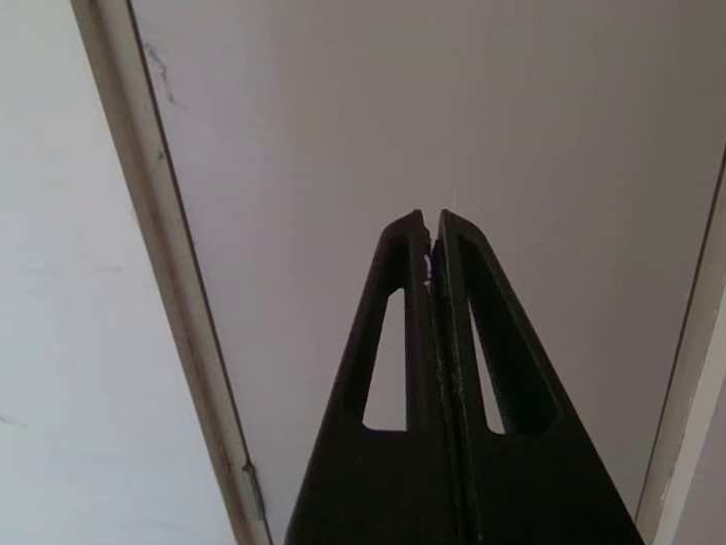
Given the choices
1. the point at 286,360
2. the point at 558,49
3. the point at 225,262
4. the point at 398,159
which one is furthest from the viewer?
the point at 286,360

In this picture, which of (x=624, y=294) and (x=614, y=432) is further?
(x=614, y=432)

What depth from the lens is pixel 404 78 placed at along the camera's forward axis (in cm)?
56.1

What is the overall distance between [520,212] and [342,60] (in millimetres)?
222

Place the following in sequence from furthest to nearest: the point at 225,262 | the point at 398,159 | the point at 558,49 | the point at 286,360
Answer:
the point at 286,360
the point at 225,262
the point at 398,159
the point at 558,49

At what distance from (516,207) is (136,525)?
66.8cm

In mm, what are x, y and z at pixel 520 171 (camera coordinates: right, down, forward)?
(146, -94, 607)

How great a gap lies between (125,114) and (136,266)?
15.1cm

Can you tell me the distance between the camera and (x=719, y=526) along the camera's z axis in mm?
837

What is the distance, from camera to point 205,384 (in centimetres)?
77.8

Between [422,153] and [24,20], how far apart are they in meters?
0.345

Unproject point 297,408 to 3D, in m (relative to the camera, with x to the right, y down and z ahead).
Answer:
(-0.080, 0.164, 0.800)

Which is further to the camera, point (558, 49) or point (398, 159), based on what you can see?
point (398, 159)

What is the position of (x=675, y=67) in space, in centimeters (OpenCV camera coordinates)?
(26.4, -17.3, 54.6)

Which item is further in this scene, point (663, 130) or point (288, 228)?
point (288, 228)

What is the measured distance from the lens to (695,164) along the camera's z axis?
1.956 ft

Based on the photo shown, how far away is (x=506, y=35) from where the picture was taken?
536mm

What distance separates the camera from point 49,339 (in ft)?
2.327

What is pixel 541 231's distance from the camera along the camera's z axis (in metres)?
0.642

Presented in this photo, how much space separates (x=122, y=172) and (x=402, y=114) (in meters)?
0.255

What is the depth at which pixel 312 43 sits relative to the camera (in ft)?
1.796

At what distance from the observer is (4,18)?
515mm

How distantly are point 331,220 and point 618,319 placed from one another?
1.069 feet
